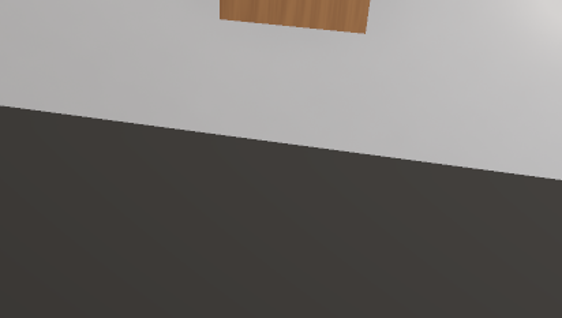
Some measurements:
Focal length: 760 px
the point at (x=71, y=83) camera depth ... 394 millimeters
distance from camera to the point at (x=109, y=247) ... 459 millimeters
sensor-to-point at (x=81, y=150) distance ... 419 millimeters
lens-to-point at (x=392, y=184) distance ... 414 millimeters
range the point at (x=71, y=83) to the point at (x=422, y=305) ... 243 millimeters
